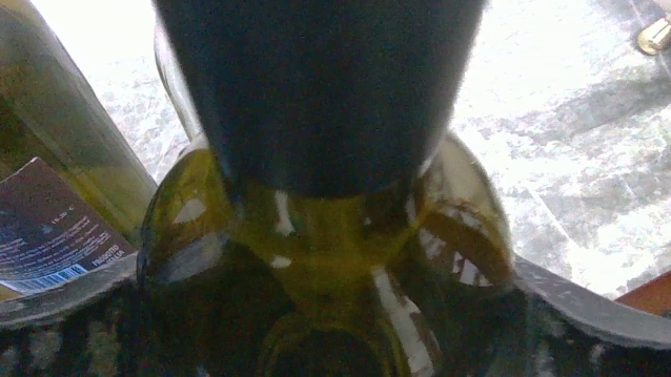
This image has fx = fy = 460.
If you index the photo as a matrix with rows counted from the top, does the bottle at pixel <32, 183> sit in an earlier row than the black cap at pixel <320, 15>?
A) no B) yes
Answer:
A) no
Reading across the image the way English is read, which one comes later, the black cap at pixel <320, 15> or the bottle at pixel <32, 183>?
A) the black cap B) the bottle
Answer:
A) the black cap
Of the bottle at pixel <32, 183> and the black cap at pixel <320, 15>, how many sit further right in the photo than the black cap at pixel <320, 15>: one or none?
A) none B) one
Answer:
A) none
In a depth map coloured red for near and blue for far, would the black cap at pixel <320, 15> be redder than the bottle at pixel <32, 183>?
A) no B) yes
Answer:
B) yes
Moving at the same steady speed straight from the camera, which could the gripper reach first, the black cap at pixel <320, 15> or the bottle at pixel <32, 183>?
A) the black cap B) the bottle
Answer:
A) the black cap
